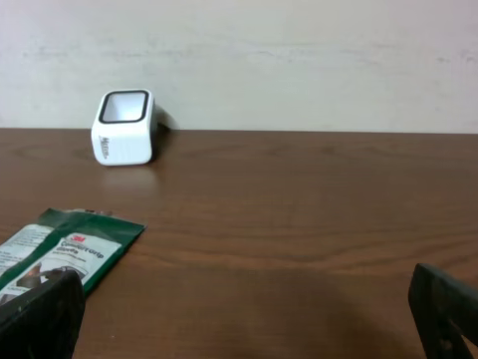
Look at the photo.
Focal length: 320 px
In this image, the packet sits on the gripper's left.
